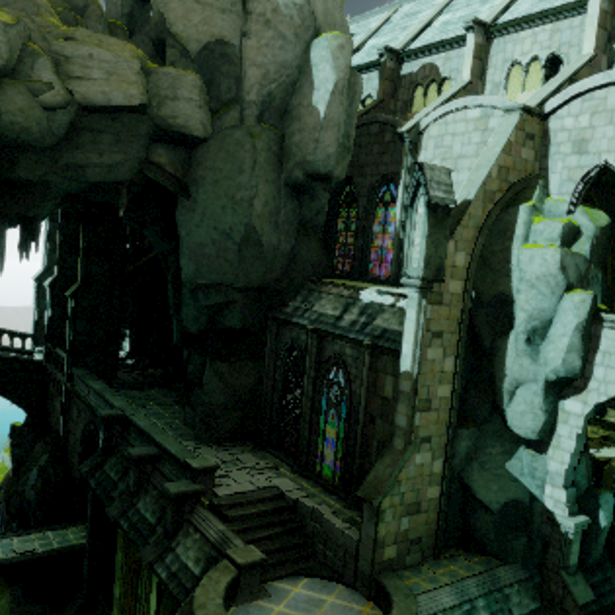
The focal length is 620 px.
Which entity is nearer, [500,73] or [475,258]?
[475,258]

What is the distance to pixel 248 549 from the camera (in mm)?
19012

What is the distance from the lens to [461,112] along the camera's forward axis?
23224 millimetres

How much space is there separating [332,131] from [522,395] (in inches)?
491

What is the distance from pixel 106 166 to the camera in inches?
929

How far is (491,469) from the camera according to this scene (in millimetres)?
19765

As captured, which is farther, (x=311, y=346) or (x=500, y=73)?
(x=500, y=73)

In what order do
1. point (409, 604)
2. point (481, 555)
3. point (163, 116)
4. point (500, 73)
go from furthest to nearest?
point (500, 73)
point (163, 116)
point (481, 555)
point (409, 604)

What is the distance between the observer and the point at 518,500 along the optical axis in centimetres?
1958

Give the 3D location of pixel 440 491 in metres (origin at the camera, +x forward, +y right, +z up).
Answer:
(19.67, 4.35, -5.88)

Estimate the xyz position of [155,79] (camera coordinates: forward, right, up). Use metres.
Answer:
(23.69, -5.41, 8.38)

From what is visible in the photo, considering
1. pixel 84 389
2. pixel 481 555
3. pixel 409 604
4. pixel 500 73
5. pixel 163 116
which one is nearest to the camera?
pixel 409 604

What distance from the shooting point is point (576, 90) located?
1899 cm

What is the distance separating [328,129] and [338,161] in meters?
1.74

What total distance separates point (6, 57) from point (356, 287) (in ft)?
43.4

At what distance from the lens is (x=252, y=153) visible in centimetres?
2416

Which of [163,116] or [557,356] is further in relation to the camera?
[163,116]

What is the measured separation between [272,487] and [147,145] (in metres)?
13.5

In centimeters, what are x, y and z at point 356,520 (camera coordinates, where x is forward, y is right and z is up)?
(2057, 172, -702)

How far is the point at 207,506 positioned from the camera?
21.7 metres

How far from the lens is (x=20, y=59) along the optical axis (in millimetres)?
20656

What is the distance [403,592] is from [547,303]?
31.2 ft

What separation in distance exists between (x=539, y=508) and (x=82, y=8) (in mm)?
25735
